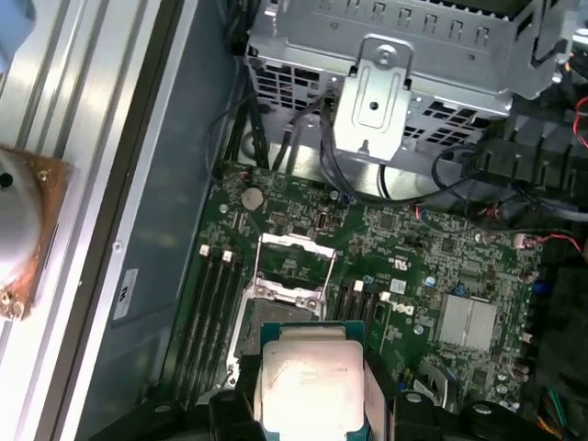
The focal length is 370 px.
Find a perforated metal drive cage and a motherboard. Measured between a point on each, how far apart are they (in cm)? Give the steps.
Perforated metal drive cage: at (417, 71), depth ~ 25.6 cm
Motherboard: at (439, 299), depth ~ 32.3 cm
Gap in the image plane ~ 18.0 cm
Depth gap = 32.3 - 25.6 = 6.7 cm
Total distance = sqrt(gap in the image plane**2 + depth gap**2) = sqrt(18.0**2 + 6.7**2) = 19.2 cm
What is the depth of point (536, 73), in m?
0.216
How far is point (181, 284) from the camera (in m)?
0.320
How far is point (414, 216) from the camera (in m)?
0.329
